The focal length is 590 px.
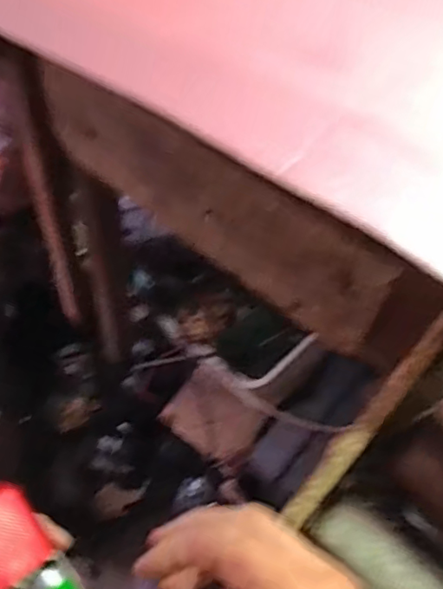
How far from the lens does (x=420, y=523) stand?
43.5 centimetres

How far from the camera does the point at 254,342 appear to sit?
2.981ft

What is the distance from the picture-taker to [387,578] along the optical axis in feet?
1.27

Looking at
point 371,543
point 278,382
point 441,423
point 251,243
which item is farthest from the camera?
point 278,382

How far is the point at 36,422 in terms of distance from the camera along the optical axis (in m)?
1.05

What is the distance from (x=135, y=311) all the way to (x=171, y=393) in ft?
0.55

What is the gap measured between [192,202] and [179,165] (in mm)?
36

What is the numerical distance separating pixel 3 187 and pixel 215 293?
517mm

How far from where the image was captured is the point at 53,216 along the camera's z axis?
0.92 meters

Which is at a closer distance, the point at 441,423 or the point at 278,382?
the point at 441,423

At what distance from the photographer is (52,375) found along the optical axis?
1.29 metres

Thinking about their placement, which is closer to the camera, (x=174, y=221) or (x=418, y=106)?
(x=418, y=106)

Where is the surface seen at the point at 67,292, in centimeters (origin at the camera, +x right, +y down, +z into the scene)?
(-27.9, -0.2, 105.4)

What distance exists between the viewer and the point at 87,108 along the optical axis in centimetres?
59.0

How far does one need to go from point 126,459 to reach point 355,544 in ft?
2.23

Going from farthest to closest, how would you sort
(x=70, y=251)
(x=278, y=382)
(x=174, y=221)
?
1. (x=70, y=251)
2. (x=278, y=382)
3. (x=174, y=221)

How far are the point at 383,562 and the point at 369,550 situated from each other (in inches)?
0.46

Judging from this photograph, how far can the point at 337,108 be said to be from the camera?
407mm

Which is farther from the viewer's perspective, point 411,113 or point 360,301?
point 360,301

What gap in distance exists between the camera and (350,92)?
1.383ft

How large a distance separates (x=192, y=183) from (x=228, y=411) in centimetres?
47.2

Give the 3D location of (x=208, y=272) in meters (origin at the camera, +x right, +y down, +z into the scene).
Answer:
(-0.022, -0.034, 0.967)

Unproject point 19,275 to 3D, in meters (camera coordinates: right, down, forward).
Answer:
(-0.433, -0.040, 1.249)
